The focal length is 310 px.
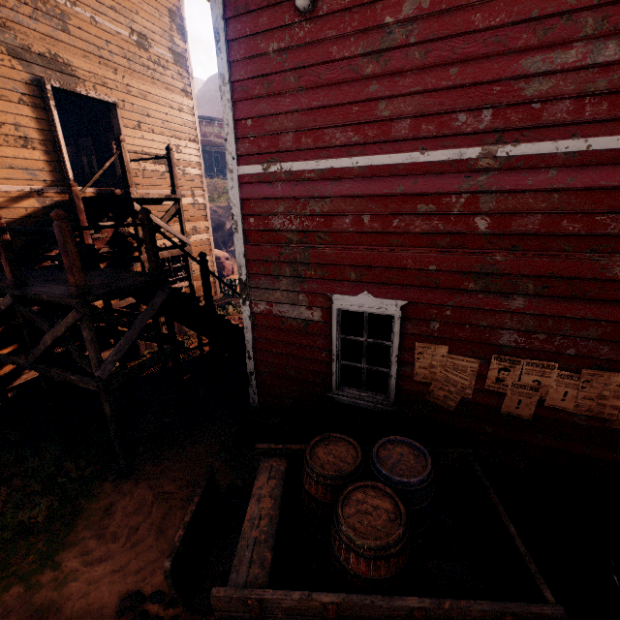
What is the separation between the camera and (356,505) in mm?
2811

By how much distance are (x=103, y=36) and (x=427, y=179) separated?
9.65 meters

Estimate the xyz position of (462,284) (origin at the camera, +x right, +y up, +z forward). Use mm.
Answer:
(1795, 302, 3646)

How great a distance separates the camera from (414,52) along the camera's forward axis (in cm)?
316

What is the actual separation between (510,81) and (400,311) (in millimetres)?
2537

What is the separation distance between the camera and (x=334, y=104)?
3588 mm

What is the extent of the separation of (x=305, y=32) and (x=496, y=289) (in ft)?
11.8

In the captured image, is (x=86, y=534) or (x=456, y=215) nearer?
(x=456, y=215)

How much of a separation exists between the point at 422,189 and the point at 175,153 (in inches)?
383

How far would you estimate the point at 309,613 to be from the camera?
2504mm

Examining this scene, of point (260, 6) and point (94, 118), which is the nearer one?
point (260, 6)

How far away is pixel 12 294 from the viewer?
5.07 meters

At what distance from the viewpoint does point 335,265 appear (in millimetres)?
4215

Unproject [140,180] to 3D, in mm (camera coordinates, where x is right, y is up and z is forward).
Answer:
(-5057, 3869, 9273)

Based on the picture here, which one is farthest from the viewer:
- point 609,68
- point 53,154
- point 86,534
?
point 53,154

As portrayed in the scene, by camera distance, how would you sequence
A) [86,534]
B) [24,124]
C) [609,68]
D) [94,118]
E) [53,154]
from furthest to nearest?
[94,118]
[53,154]
[24,124]
[86,534]
[609,68]

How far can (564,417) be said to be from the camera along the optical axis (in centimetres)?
366

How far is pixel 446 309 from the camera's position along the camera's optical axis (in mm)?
3818

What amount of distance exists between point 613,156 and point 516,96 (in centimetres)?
102

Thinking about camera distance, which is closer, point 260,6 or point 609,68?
point 609,68

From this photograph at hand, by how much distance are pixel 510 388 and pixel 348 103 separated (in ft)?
12.7

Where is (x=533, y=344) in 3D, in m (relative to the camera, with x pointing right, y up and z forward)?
(2.56, -0.39, 3.55)

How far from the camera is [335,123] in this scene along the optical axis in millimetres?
3648
